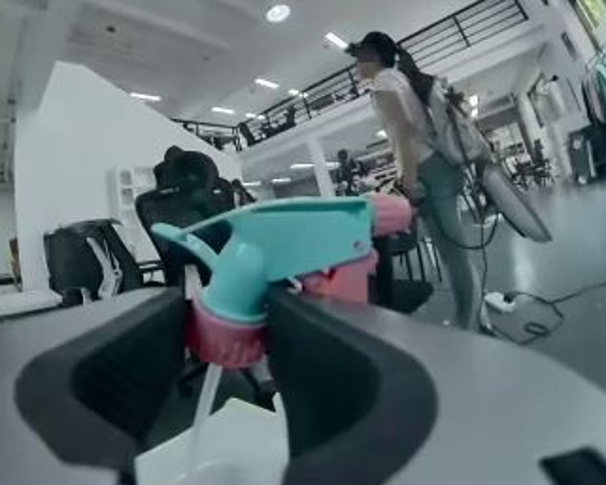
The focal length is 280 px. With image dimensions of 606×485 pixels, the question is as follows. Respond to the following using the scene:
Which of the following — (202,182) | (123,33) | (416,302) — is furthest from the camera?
(123,33)

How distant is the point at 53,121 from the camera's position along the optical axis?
226.1cm

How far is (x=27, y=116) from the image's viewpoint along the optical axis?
1874 mm

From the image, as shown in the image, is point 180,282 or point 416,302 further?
point 180,282

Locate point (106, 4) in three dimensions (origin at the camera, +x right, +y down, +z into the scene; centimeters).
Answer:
(-359.8, -436.7, 324.0)

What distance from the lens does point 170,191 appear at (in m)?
1.137

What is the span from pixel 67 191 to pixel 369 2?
7.250 m

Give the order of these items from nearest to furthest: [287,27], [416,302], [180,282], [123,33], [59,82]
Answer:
[416,302] < [180,282] < [59,82] < [123,33] < [287,27]

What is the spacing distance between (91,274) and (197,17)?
226.97 inches

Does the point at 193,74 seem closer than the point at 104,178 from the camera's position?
No

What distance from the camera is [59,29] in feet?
3.453

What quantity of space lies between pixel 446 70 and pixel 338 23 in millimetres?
3127

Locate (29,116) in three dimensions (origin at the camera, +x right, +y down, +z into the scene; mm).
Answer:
(-2846, -1144, 1897)

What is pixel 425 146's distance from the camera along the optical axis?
1198 millimetres

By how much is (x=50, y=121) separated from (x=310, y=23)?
253.09 inches

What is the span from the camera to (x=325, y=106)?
6395 mm

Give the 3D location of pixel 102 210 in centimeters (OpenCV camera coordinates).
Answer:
(-243.6, -26.4, 298.2)

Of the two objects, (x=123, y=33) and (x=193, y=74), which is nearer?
(x=123, y=33)

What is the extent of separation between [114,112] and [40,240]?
2.225 metres

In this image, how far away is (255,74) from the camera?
6575mm

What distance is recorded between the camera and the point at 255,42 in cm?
597.7

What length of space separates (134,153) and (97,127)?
0.701 m

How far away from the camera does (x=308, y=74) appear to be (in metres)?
7.780
